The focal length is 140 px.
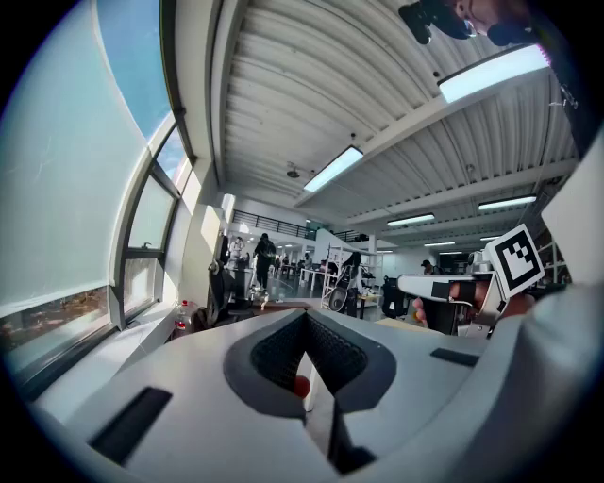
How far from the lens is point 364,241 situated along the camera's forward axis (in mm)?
4555

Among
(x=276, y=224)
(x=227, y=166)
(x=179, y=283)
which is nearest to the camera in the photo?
(x=179, y=283)

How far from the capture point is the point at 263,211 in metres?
4.732

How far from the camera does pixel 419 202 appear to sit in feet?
7.937

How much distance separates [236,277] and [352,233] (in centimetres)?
405.1

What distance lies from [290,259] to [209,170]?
12.644ft

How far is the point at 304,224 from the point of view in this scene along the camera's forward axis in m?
5.273

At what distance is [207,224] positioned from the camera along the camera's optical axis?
5.694 feet

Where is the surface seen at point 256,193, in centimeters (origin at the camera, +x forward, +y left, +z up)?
(309.9, 108.0, 105.9)

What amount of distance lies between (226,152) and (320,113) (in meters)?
1.608

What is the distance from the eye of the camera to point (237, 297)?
1.829 meters

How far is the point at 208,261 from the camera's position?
1.700 meters

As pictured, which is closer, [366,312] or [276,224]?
[366,312]

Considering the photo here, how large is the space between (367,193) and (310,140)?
169.4 centimetres

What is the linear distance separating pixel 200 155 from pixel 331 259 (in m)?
3.635

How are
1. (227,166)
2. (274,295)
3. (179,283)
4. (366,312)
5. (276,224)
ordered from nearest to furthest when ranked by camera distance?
(179,283), (227,166), (366,312), (274,295), (276,224)

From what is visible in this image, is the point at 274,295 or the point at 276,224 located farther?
the point at 276,224

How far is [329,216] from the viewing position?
3.926 meters

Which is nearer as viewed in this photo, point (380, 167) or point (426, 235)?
point (380, 167)

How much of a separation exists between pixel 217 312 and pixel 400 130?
274.7cm

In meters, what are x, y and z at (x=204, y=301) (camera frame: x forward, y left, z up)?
(1.602, 1.328, -0.829)

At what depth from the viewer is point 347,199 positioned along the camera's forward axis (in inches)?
124.36

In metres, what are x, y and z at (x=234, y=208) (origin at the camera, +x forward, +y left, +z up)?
(4.450, 2.306, 1.071)
